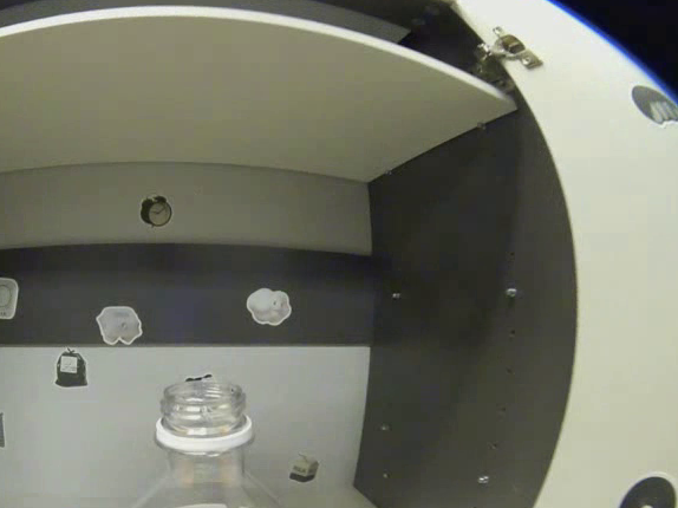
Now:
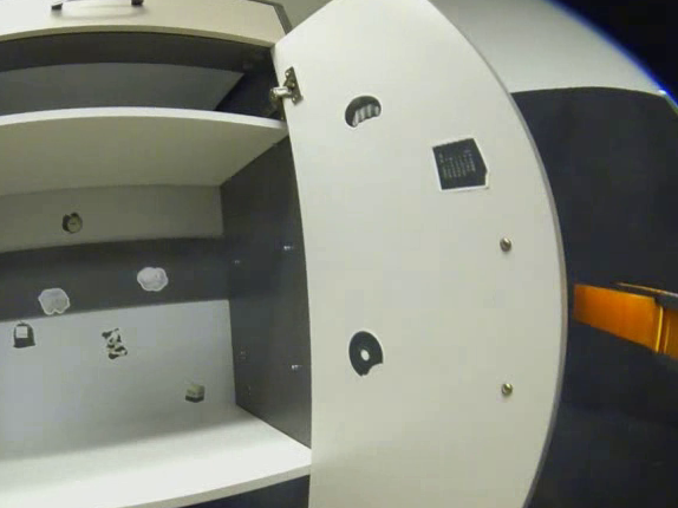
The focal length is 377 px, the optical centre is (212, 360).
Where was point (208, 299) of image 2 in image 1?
[343, 343]
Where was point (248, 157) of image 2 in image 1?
[429, 142]
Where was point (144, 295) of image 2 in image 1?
[253, 330]
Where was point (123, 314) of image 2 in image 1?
[218, 354]
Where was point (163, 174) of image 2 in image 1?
[298, 152]
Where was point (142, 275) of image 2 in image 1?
[254, 300]
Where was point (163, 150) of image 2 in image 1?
[310, 108]
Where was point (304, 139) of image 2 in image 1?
[545, 117]
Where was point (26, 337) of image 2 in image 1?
[75, 372]
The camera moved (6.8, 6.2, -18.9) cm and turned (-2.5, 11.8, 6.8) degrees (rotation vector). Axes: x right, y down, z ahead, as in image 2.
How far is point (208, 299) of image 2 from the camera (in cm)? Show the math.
In image 1: (343, 343)
Lens distortion: too large to triangulate
Depth by eye ≈ 63.1 cm
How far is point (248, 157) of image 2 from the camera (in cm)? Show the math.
In image 1: (429, 142)
Lens distortion: too large to triangulate
Depth by eye ≈ 47.1 cm
